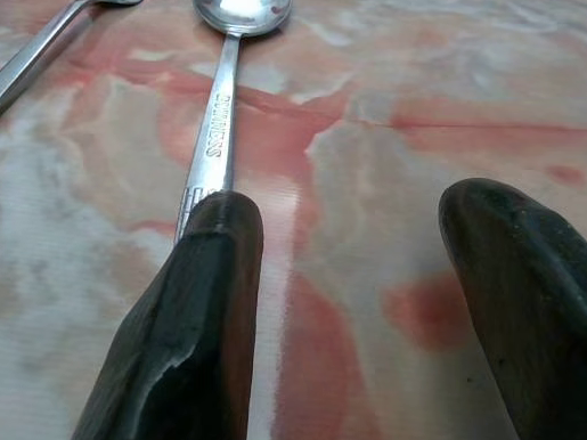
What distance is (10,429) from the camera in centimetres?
8.4

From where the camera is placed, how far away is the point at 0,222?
4.48 inches

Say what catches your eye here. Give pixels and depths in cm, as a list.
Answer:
- spoon [237, 19]: 17.9 cm

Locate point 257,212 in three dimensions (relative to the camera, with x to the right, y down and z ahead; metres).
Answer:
(-0.008, -0.002, 0.101)

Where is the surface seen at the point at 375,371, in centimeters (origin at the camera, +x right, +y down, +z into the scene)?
(1.8, 3.3, 9.9)

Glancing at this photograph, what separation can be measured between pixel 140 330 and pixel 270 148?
90 mm

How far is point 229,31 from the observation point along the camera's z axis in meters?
0.18

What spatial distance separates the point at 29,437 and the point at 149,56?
0.439 ft

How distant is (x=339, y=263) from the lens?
116 mm

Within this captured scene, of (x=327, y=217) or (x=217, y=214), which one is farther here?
(x=327, y=217)

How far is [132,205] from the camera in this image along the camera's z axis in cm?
12.2

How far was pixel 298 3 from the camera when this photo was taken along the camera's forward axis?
0.22 m

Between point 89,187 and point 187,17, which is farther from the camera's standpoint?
point 187,17

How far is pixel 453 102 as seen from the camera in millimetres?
174

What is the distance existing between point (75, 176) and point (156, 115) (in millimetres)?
34

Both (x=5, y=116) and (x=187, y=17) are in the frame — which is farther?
(x=187, y=17)

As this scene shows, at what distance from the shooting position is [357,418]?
3.63 inches

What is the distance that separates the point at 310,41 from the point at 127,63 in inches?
2.96
